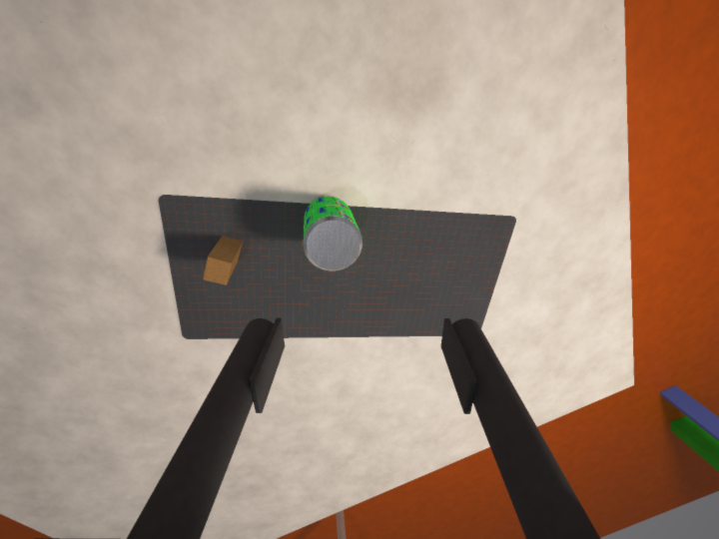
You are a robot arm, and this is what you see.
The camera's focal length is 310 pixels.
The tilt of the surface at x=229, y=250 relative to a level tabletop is 90 degrees.
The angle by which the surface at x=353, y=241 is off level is 0 degrees.
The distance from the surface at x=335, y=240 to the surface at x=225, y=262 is 14.9 centimetres.
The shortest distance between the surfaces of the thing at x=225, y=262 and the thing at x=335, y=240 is 9.8 centimetres.
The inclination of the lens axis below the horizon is 62 degrees.
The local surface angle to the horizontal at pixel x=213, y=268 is 0 degrees.
